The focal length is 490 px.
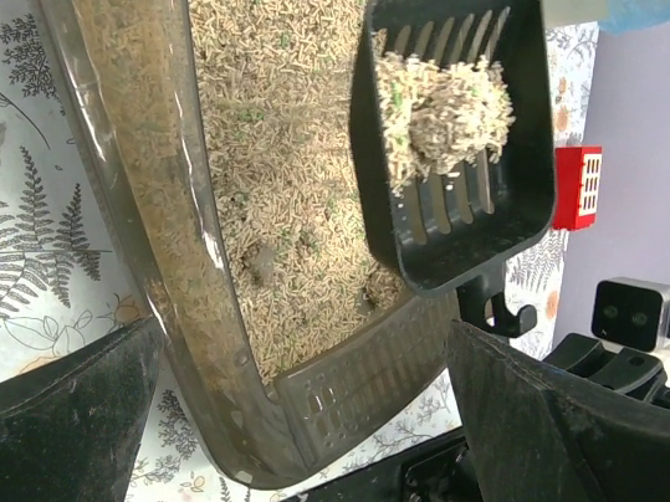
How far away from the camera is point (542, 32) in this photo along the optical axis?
215mm

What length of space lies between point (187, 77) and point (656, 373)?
0.285m

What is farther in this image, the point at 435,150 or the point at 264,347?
the point at 264,347

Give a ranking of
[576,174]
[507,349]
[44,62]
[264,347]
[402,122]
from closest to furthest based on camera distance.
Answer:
[507,349] < [402,122] < [44,62] < [264,347] < [576,174]

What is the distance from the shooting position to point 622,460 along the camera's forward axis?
2.65 inches

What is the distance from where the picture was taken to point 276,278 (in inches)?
12.24

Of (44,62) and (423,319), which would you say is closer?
(44,62)

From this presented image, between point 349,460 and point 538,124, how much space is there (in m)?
0.304

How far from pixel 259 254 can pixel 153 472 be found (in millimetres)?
145

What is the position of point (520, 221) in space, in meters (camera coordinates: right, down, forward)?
(0.088, -0.014, 0.236)

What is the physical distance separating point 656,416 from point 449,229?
5.92 inches

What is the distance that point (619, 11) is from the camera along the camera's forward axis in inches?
14.61

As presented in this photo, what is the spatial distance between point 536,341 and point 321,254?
429 millimetres

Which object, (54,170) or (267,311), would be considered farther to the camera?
(267,311)

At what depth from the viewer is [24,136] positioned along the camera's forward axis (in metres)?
0.213

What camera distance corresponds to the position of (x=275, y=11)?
0.277 m

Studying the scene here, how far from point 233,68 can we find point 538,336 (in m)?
0.550

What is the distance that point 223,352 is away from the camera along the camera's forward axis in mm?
203

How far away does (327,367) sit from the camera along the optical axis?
0.878 feet

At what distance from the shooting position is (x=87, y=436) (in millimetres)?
96

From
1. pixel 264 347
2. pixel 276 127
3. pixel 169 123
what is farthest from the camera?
pixel 264 347

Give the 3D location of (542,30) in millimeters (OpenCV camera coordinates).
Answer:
(88, -94, 215)

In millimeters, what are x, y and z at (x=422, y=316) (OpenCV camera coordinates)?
(57, 44, 326)
